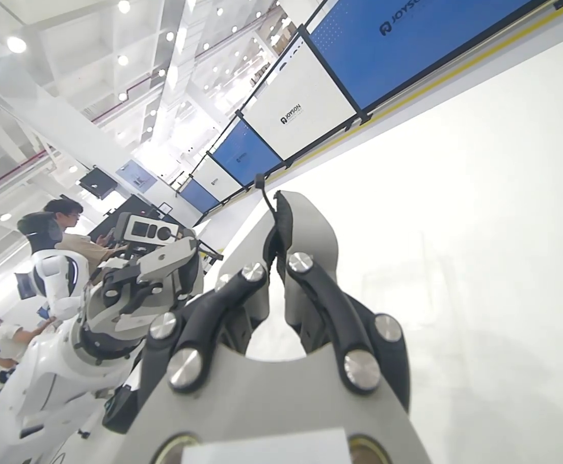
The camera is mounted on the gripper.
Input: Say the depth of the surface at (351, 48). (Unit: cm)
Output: The surface at (351, 48) sits about 184.8 centimeters away.
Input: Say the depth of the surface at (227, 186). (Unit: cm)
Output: The surface at (227, 186) sits about 410.7 centimeters away.
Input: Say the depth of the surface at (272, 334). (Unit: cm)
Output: The surface at (272, 334) sits about 35.2 centimeters away.
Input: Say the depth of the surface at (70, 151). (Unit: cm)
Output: The surface at (70, 151) sits about 428.6 centimeters away.
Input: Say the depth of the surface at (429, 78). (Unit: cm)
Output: The surface at (429, 78) sits about 180.2 centimeters away.
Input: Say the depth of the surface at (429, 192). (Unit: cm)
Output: The surface at (429, 192) sits about 30.5 centimeters away.
